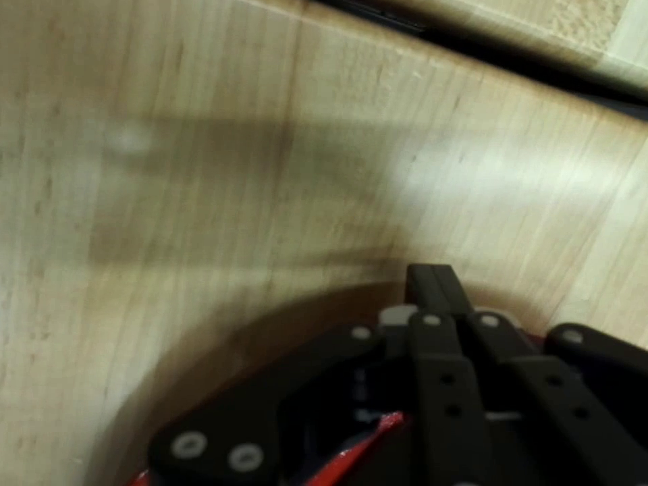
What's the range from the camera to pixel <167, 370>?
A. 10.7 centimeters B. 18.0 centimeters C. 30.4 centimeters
B. 18.0 centimeters
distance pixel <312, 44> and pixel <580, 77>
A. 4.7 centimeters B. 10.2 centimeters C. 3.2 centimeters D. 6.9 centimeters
B. 10.2 centimeters
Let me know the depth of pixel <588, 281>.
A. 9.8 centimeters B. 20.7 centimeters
B. 20.7 centimeters
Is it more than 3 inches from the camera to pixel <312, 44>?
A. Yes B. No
A. Yes
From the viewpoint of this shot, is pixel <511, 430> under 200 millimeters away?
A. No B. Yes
B. Yes
